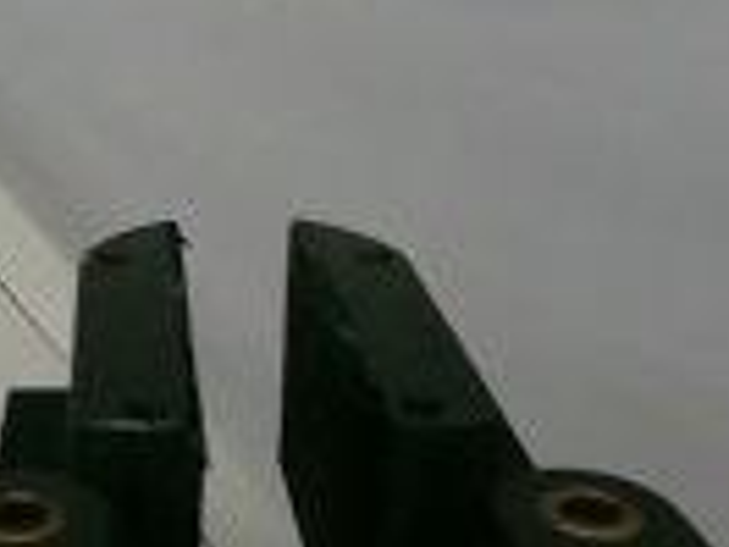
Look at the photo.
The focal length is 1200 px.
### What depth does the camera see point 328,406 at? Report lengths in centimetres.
Point 328,406 sits about 9.1 centimetres away.

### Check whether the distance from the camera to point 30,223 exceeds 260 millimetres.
No.

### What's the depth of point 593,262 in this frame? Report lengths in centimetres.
Maybe 17.9 centimetres.

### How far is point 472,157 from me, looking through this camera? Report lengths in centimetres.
The camera is 19.0 centimetres from point 472,157.

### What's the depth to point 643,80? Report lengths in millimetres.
Close to 200 millimetres.

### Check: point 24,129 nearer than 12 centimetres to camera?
No.

